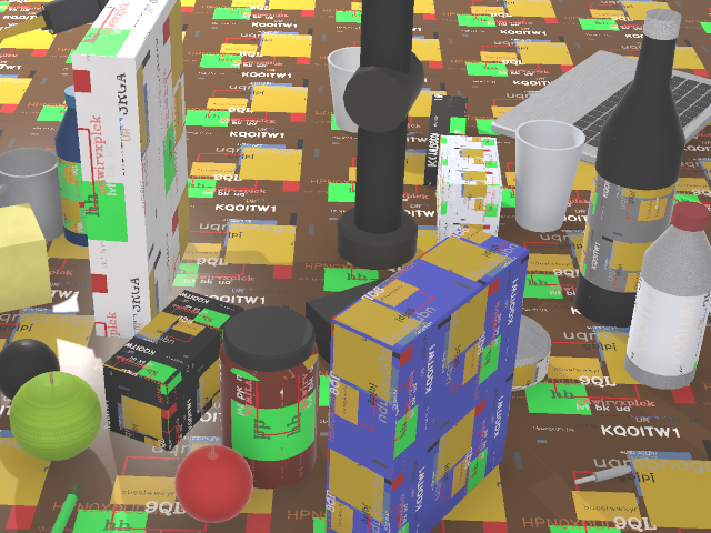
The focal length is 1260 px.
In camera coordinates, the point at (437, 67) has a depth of 1.744m.
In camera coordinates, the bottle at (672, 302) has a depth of 1.091m.
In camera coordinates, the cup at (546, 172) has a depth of 1.322m.
